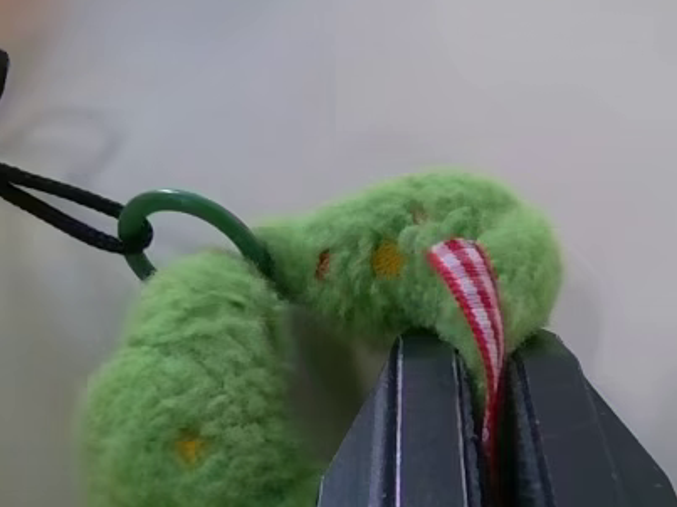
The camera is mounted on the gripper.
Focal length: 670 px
* **Euclidean the green plush charm @ (234, 457)–point (472, 343):** 0.03 metres
* **d(point (508, 267), point (120, 475)):** 0.05 metres
* **the green plush charm @ (234, 457) camera depth:** 0.08 metres
* **camera-to-point (526, 368) distance:** 0.07 metres
* **spatial distance point (222, 380) to point (422, 202):** 0.04 metres
* **point (422, 202) z distance from camera:** 0.09 metres
* **point (526, 368) / point (536, 250) distance:** 0.02 metres
* **lens-to-point (508, 267) distance:** 0.08 metres
